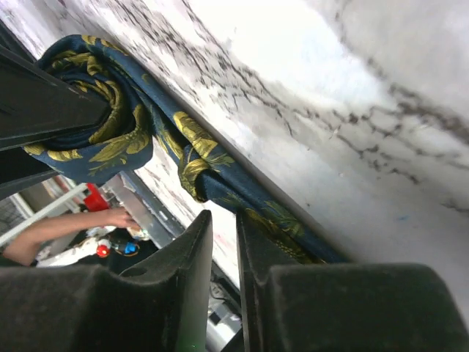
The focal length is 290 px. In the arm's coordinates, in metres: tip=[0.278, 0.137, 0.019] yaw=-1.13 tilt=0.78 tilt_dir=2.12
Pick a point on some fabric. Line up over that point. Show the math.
Fabric: pixel (90, 155)
Where the gripper would land: (239, 202)
Gap right in the picture: about -0.054 m
Gap up in the picture: about 0.032 m
Picture right, in the arm's axes = (cos(yaw), sin(yaw)) = (cos(-1.13), sin(-1.13)) = (0.427, -0.904)
Picture up, in the arm's axes = (-sin(yaw), cos(yaw)) = (0.904, 0.427)
Move = gap right * picture right + gap up * picture up = -0.054 * (0.427, -0.904) + 0.032 * (0.904, 0.427) = (0.006, 0.062) m
Target = tip + move = (0.278, 0.137) + (0.006, 0.062) = (0.284, 0.199) m
Distance to move = sqrt(0.006^2 + 0.062^2) = 0.062 m
Already lined up (within 0.02 m)? 0.062 >= 0.02, so no
